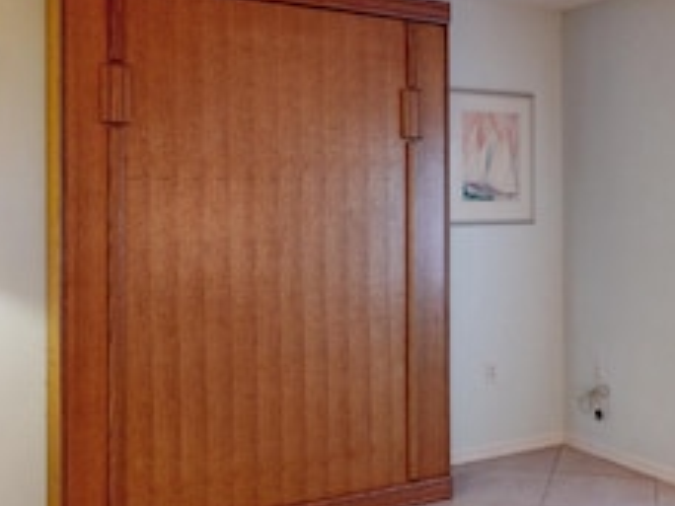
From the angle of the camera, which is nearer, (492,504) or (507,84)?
(492,504)

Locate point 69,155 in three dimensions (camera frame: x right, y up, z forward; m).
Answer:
(-0.93, 0.36, 3.00)

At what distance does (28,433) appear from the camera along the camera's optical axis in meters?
3.39

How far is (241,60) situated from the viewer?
3215 millimetres

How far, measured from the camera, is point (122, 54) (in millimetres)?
3041

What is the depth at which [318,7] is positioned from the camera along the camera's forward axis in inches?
131

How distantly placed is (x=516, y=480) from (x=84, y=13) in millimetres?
2785

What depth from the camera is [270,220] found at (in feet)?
10.8

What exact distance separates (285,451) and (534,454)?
1560 millimetres

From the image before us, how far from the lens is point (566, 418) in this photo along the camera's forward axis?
4.36m

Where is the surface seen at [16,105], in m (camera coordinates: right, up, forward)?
(-1.22, 0.59, 3.30)

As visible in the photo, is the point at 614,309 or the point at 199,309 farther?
the point at 614,309

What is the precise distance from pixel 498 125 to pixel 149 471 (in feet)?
7.82

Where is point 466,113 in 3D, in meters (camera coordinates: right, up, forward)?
(0.70, 0.74, 4.05)

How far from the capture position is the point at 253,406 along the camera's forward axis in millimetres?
3298

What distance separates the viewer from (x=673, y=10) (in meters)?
3.52

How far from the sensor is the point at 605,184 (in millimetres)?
3979

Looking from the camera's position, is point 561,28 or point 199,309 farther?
point 561,28

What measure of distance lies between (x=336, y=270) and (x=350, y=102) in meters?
0.73

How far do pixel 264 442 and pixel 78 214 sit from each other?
1.15 meters

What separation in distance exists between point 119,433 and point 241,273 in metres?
0.73
